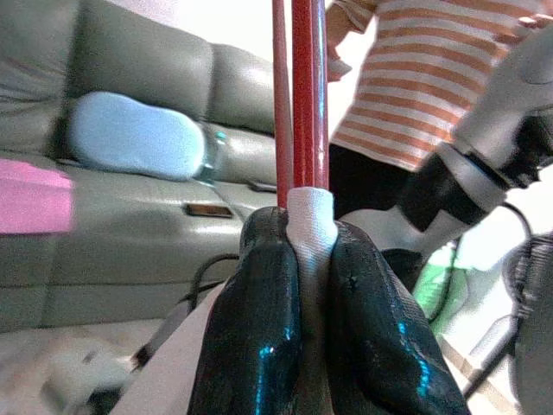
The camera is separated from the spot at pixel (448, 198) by 27.2 cm.
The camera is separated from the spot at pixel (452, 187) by 26.9 cm.
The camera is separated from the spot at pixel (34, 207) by 84.9 cm.
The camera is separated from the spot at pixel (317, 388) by 7.3 cm.
